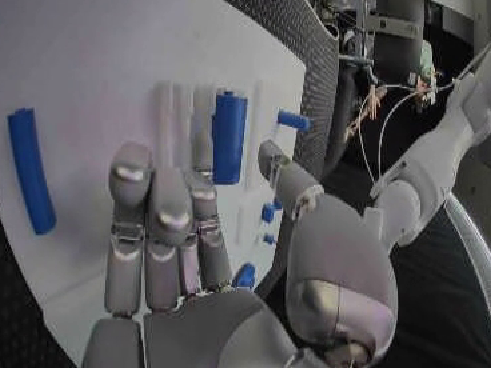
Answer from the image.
width check, the blue cylinder at [228, 120] vs 1 cm: is it wider
Yes or no?
Yes
From the camera, how far is the blue cylinder at [228, 120]? Use a full sentence.
Measured from the camera, the blue cylinder at [228, 120] is 13.4 cm away.
